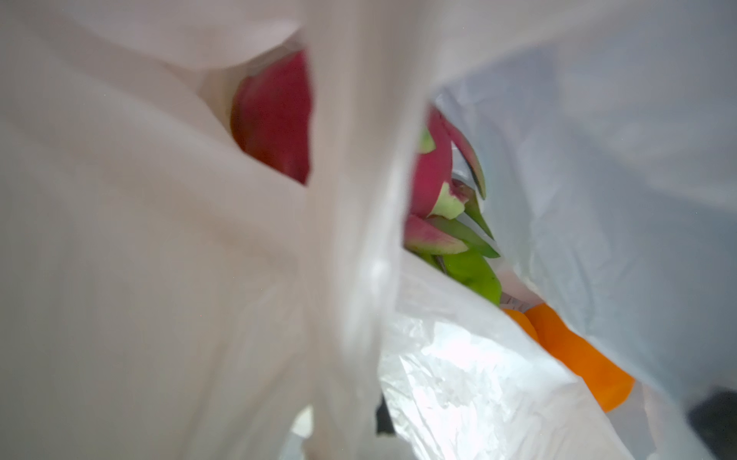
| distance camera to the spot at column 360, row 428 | 2.6 inches |
